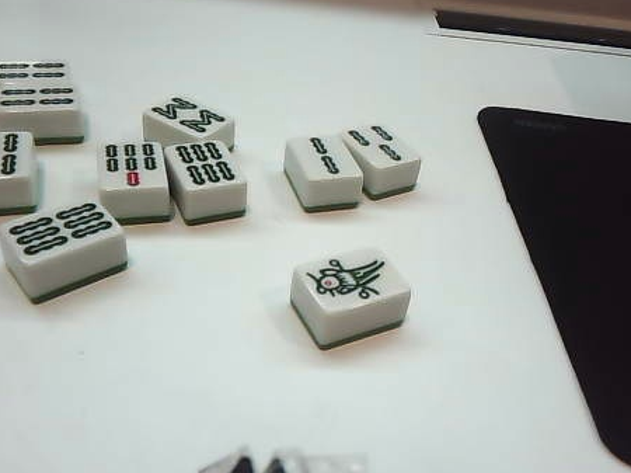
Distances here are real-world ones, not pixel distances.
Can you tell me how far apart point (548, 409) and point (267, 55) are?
0.344 m

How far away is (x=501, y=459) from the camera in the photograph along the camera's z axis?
237 mm

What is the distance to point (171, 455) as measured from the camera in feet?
0.735

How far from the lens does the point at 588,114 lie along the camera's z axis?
47.8 cm

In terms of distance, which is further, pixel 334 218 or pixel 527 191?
pixel 527 191

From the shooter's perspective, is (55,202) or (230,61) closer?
(55,202)

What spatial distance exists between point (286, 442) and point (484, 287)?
0.132 m

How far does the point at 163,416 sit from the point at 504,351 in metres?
0.146

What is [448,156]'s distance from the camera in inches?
15.98

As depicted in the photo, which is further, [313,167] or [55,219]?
[313,167]

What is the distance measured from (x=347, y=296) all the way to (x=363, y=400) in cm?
4.2

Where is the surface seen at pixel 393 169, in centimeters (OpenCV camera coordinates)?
(4.3, -3.7, 35.0)

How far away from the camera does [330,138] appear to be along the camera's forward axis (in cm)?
36.3

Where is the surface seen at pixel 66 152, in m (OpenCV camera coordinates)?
(-0.141, -0.048, 0.362)

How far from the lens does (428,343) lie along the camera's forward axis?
27.8 cm

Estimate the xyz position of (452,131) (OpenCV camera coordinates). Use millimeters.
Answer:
(93, -72, 433)

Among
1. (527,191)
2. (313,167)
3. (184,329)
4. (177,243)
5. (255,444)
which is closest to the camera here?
(255,444)

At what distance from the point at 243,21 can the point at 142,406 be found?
15.54 inches

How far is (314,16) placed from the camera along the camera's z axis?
573 mm

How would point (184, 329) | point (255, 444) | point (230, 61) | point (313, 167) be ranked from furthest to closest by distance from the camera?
point (230, 61), point (313, 167), point (184, 329), point (255, 444)

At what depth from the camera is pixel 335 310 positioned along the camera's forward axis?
25.7cm

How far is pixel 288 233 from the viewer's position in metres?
0.327

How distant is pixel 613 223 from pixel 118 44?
36.8 centimetres
